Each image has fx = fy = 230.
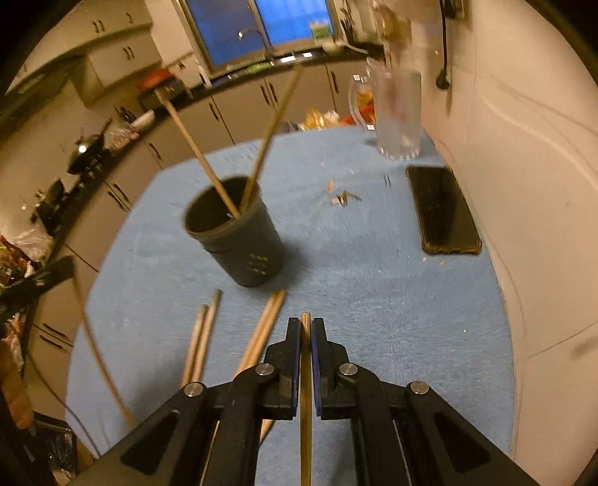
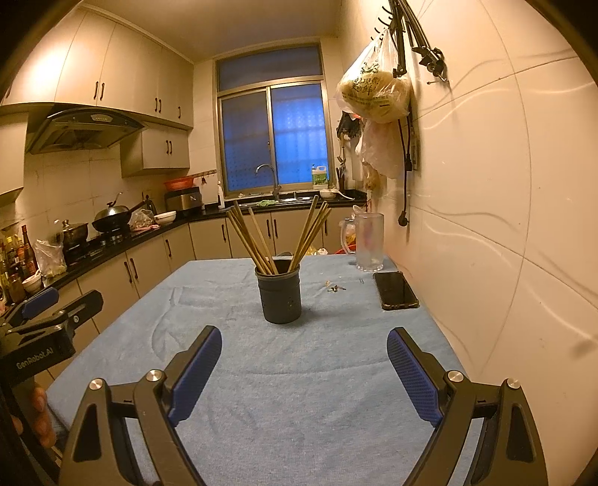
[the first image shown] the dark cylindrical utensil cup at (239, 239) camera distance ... 19.5 cm
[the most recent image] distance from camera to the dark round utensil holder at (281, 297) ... 39.3 cm
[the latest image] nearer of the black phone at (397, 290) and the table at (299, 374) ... the table
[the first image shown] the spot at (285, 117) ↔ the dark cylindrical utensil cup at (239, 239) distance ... 136.8 cm
